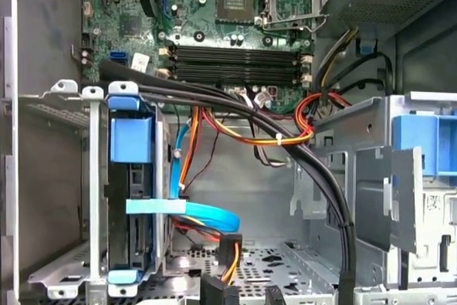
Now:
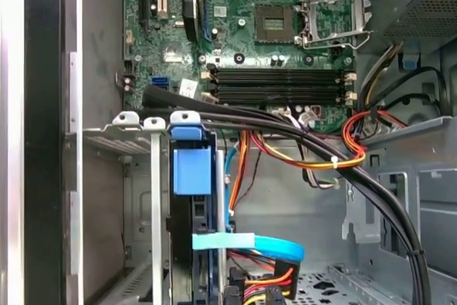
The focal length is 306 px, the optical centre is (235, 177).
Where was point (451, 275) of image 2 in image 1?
[375, 245]
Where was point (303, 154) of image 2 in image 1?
[254, 132]
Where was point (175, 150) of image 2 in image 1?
[113, 119]
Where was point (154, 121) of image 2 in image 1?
[92, 90]
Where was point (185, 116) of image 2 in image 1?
[124, 86]
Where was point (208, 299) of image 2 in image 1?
[145, 263]
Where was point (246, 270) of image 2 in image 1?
[201, 245]
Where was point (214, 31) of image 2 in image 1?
[174, 7]
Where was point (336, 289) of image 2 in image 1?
[282, 261]
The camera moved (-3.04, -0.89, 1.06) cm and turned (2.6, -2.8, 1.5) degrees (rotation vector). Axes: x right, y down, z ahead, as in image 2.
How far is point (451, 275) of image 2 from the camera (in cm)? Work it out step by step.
Match in image 1: (375, 245)
Lens distortion: small
Corrected for the turn = (375, 245) rotated by (-2.6, 2.8, -1.5) degrees = (397, 258)
Parallax in x = 397 - 451 = -54 px
Pixels from centre = 397 - 235 = 162 px
Depth = (focal length * move right - pixels from centre * move ahead) / parallax = (306 * (-3.04) - 162 * 1.06) / (-54) = (-930.24 - 171.72) / (-54) = -1101.96 / (-54) = 20.4 cm
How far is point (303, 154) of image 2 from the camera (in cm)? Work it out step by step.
Match in image 1: (254, 132)
Lens distortion: small
Corrected for the turn = (254, 132) rotated by (-2.6, 2.8, -1.5) degrees = (268, 145)
Parallax in x = 268 - 303 = -35 px
Pixels from centre = 268 - 235 = 33 px
Depth = (focal length * move right - pixels from centre * move ahead) / parallax = (306 * (-3.04) - 33 * 1.06) / (-35) = (-930.24 - 34.98) / (-35) = -965.22 / (-35) = 27.6 cm
